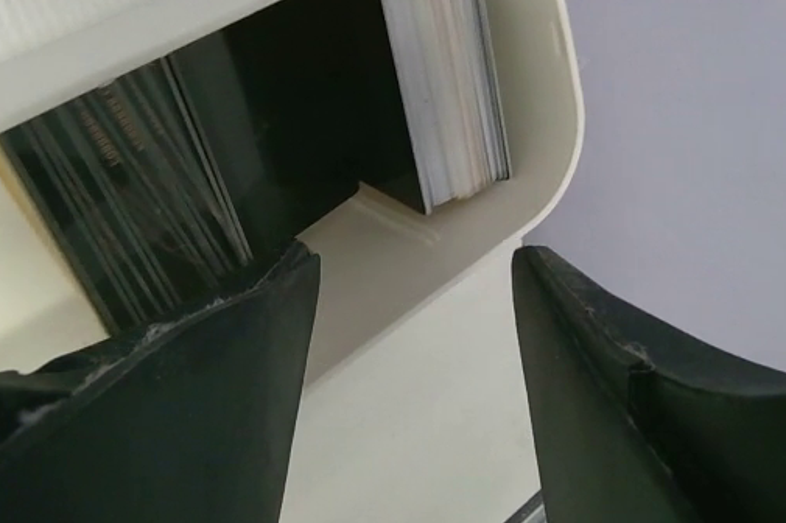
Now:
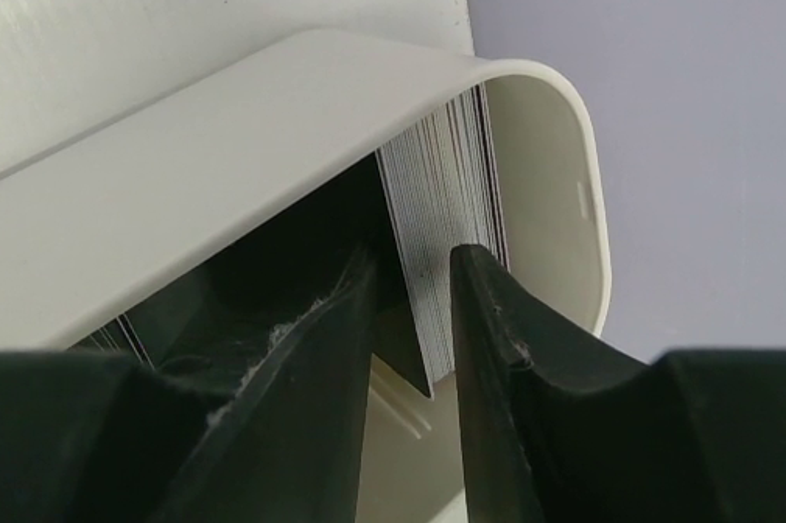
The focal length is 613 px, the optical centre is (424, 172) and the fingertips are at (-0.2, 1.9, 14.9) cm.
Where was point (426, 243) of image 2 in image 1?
[427, 68]
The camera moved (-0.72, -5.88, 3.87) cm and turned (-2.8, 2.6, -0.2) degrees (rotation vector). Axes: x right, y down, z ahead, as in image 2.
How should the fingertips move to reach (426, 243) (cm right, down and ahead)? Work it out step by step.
In image 1: (427, 68)
Lens distortion: small
Without the rotation = (427, 68) rotated by (2.8, -2.6, 0.2) degrees = (399, 37)
Parallax in y = 37 − 243 = -206 px
Pixels from centre = 37 − 172 = -135 px
Depth = (focal length × move down − pixels from centre × move ahead) / parallax = (613 × (-5.88) − (-135) × 3.87) / (-206) = (-3604.44 − (-522.45)) / (-206) = -3081.99 / (-206) = 15.0 cm
Right of the camera = (x − centre x) × depth / focal length = (426 − 424) × 15.0 / 613 = 0.0 cm
Down from the camera = (y − centre y) × depth / focal length = (243 − 172) × 15.0 / 613 = 1.7 cm
From the fingertips = (right, down, depth) − fingertips = (0.0, 1.7, 15.0) − (-0.2, 1.9, 14.9) = (0.2, -0.2, 0.1) cm
Between the fingers? yes
